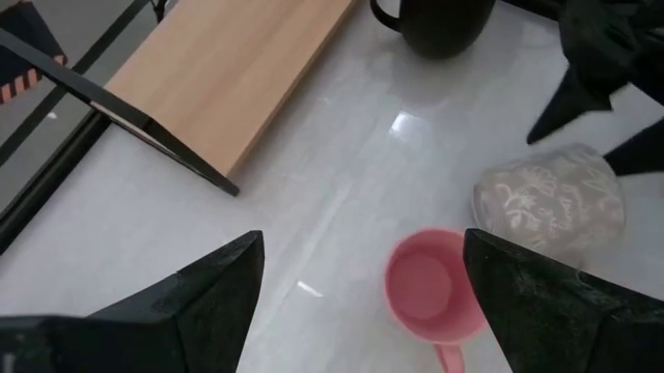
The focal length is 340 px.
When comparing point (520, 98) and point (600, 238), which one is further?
point (520, 98)

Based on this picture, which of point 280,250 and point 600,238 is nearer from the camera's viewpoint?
point 600,238

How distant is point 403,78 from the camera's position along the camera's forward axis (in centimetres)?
42.7

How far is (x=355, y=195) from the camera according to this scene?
387 mm

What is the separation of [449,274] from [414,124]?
18.0 cm

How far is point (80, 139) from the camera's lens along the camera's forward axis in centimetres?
41.0

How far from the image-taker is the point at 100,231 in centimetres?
39.1

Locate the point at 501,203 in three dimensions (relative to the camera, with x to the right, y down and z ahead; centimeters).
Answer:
(14.0, 1.2, 28.1)

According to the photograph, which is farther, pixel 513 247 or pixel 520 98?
pixel 520 98

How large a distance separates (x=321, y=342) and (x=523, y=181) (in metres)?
0.245

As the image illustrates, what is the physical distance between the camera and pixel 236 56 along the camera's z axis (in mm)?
393

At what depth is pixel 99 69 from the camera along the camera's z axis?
1.494m

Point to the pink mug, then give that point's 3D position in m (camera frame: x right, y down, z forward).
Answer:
(427, 287), at (0.094, 0.099, 0.338)

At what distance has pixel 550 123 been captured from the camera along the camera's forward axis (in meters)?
0.257

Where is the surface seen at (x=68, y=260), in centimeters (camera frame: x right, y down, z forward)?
(-30.6, 8.2, 38.3)

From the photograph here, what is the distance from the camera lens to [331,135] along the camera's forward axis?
0.410 m

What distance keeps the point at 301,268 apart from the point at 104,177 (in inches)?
10.69

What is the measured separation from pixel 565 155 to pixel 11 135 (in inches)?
77.14
